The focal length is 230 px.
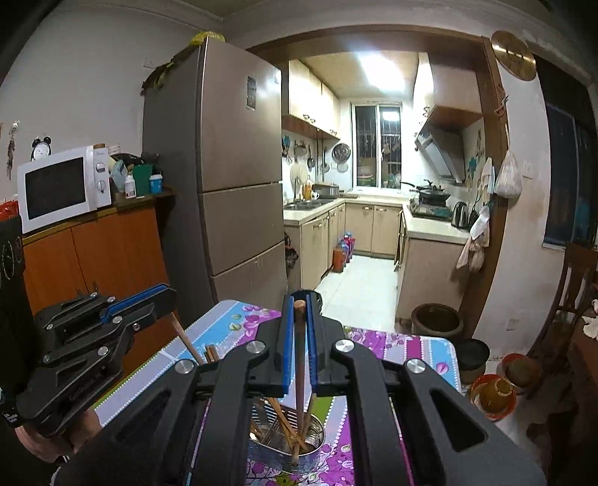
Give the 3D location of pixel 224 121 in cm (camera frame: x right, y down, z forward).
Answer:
(-30.9, -51.9, 80.6)

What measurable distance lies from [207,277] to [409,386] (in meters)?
0.98

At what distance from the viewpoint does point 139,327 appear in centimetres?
10.9

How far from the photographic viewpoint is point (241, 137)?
2.996 feet

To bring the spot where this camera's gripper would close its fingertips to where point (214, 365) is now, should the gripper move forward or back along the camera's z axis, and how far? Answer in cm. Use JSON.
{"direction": "back", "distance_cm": 5.9}

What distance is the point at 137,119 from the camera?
3.012 feet

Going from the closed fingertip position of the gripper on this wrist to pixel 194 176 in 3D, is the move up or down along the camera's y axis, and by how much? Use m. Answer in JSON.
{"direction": "up", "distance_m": 0.317}

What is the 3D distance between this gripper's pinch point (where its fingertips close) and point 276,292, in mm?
1279

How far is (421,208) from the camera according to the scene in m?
1.83

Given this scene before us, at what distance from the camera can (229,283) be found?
99.0 cm

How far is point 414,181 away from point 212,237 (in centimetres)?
300.6

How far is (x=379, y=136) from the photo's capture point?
3027 millimetres

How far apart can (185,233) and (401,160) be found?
10.427 feet

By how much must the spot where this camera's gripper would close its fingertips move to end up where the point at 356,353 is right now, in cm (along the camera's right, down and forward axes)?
(1.8, 0.0, -5.7)

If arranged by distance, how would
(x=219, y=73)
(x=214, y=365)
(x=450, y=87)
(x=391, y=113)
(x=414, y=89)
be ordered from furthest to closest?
1. (x=391, y=113)
2. (x=414, y=89)
3. (x=450, y=87)
4. (x=219, y=73)
5. (x=214, y=365)

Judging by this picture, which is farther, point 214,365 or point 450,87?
point 450,87

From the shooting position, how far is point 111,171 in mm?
677

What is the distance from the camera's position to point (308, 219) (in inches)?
75.38

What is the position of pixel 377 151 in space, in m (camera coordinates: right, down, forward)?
(1.169, -1.457, 3.124)

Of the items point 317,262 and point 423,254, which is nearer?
point 423,254

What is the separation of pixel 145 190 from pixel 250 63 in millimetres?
765

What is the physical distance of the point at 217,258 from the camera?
3.005 feet

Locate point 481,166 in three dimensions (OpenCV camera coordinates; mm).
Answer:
(1289, -579, 1176)

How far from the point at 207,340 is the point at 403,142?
11.312 feet

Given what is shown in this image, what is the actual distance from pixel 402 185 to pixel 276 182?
258.4 centimetres

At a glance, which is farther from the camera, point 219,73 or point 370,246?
point 370,246

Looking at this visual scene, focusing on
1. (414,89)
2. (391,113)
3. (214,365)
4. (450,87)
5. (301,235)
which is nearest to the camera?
(214,365)
